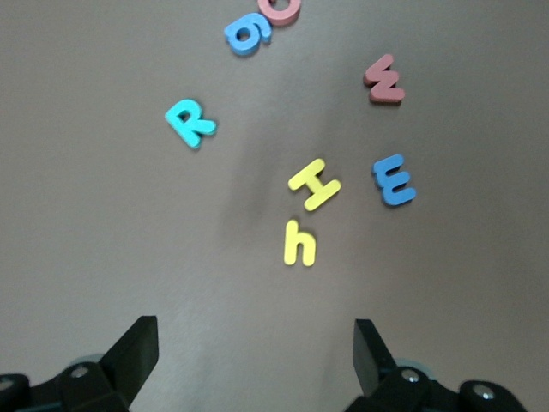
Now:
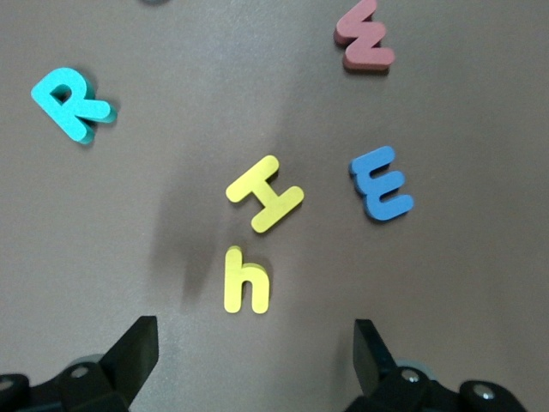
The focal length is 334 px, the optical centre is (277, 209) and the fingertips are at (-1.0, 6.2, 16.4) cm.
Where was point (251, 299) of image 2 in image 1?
[303, 255]
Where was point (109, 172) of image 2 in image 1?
[209, 167]
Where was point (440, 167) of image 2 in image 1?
[436, 170]
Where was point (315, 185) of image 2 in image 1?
[348, 180]
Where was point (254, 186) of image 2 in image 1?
[307, 179]
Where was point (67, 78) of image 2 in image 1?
[188, 106]
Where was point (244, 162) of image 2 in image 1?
[300, 163]
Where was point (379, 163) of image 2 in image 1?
[392, 166]
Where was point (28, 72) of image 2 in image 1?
[163, 102]
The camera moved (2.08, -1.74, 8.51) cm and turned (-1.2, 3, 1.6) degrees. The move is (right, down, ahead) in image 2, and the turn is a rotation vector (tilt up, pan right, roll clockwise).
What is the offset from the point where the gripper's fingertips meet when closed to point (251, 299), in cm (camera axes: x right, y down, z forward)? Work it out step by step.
In image 1: (303, 255)
Lens distortion: small
Without the rotation = (303, 255) rotated by (1.2, -3, -1.6) degrees = (287, 247)
Shift in y = 247 - 299 = -52 px
Pixels from centre = 247 - 209 = 38 px
Depth = (focal length × move down - pixels from centre × move ahead) / shift = (334 × (-1.74) - 38 × 8.51) / (-52) = (-581.16 - 323.38) / (-52) = -904.54 / (-52) = 17.4 cm
Right of the camera = (x - centre x) × depth / focal length = (251 - 277) × 17.4 / 334 = -1.4 cm
Down from the camera = (y - centre y) × depth / focal length = (299 - 209) × 17.4 / 334 = 4.7 cm
Offset = (right, down, depth) - fingertips = (-1.4, 4.7, 17.4) - (-1.0, 6.2, 16.4) = (-0.4, -1.5, 1.0) cm
Between the fingers? maybe
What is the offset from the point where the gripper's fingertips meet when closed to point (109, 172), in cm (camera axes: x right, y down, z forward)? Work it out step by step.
In image 1: (209, 167)
Lens distortion: small
Without the rotation = (209, 167) rotated by (1.2, -3, -1.6) degrees = (189, 162)
Shift in x = 189 - 109 = 80 px
Pixels from centre = 189 - 277 = -88 px
Depth = (focal length × move right - pixels from centre × move ahead) / shift = (334 × 2.08 - (-88) × 8.51) / 80 = (694.72 - (-748.88)) / 80 = 1443.6 / 80 = 18.0 cm
Right of the camera = (x - centre x) × depth / focal length = (109 - 277) × 18.0 / 334 = -9.1 cm
Down from the camera = (y - centre y) × depth / focal length = (172 - 209) × 18.0 / 334 = -2.0 cm
Offset = (right, down, depth) - fingertips = (-9.1, -2.0, 18.0) - (-1.0, 6.2, 16.4) = (-8.1, -8.2, 1.6) cm
Between the fingers? no
